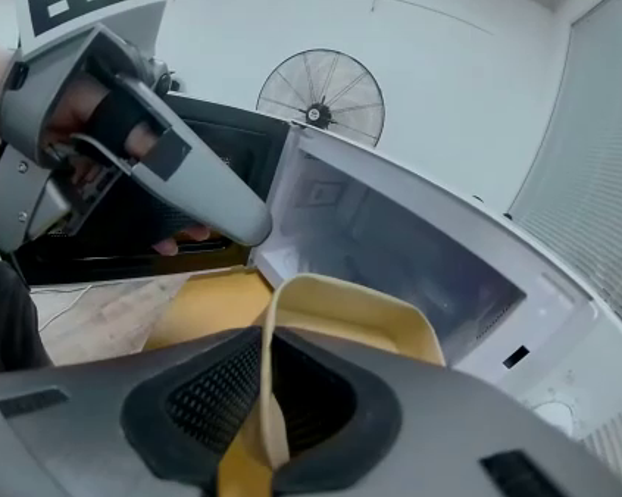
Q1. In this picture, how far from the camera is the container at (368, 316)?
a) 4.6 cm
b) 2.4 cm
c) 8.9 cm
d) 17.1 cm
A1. d)

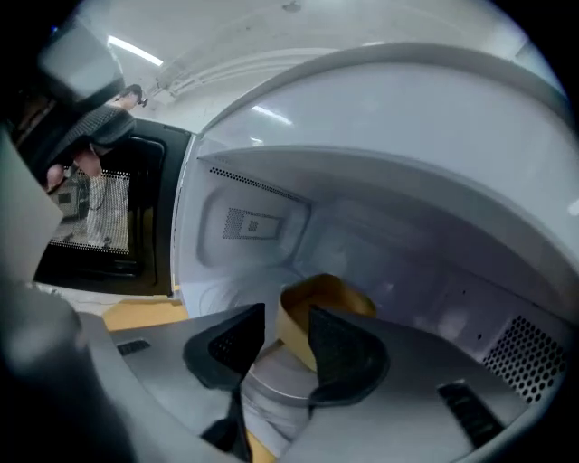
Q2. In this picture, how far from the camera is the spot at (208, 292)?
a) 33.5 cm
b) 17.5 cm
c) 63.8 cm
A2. b)

